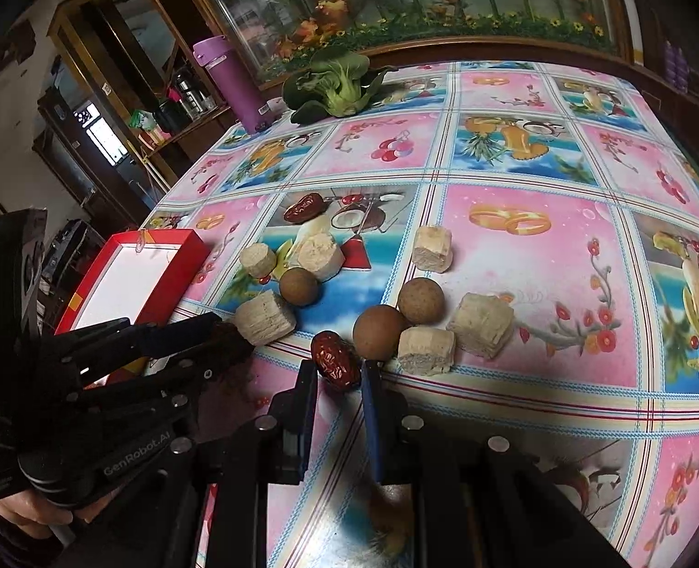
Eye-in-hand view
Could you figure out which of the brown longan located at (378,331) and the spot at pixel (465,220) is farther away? the spot at pixel (465,220)
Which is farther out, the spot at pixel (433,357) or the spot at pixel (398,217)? the spot at pixel (398,217)
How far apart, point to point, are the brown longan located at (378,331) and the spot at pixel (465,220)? 3.6 in
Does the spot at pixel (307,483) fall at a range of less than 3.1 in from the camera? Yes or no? no
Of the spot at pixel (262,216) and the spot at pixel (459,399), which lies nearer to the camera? the spot at pixel (459,399)
